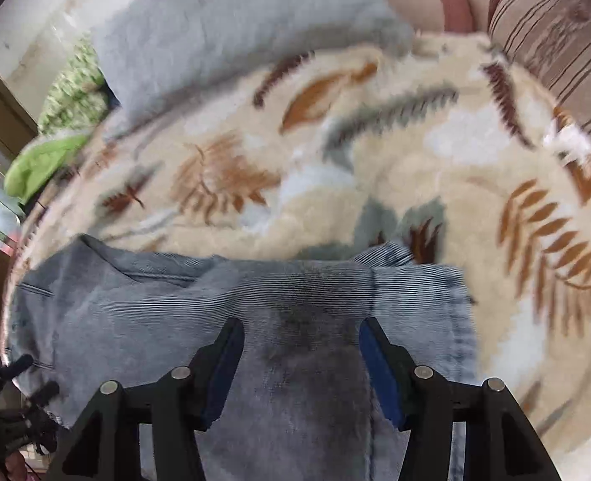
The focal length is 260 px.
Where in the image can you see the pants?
[253,293]

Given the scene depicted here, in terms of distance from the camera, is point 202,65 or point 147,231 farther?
point 202,65

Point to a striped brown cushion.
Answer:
(560, 40)

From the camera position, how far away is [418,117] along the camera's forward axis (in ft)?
0.807

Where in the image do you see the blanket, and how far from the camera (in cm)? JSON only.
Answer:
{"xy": [379, 158], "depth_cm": 22.6}

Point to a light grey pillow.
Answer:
(219,28)

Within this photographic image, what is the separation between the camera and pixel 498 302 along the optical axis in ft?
0.447

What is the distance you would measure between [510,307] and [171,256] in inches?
11.04

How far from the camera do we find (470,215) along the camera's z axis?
17.4 cm

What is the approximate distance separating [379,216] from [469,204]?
8.1 centimetres

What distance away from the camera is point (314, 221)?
0.179m

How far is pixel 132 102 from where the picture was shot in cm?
39.0

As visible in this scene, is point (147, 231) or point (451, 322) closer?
point (451, 322)

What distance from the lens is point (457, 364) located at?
0.120 metres

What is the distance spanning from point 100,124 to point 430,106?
75.8 cm

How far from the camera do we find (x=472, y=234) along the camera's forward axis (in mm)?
166

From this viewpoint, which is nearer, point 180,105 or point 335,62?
point 335,62

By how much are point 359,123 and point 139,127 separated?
44.9 cm

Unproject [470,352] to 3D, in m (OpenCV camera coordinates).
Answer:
(0.109, 0.068, 0.123)

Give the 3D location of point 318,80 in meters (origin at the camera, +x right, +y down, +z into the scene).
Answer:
(0.033, -0.238, 0.333)

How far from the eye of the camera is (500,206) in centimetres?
16.9
